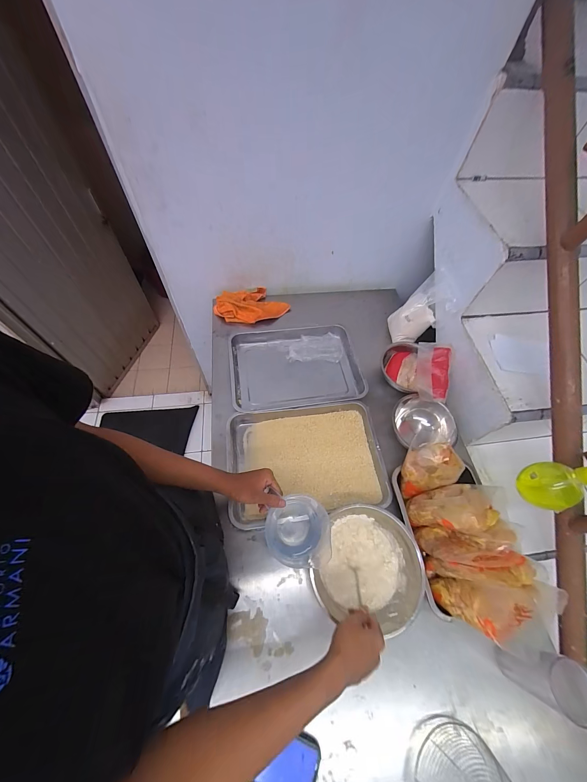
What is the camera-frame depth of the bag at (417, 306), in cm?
87.9
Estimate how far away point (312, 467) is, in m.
0.717
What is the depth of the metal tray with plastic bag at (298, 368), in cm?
88.8
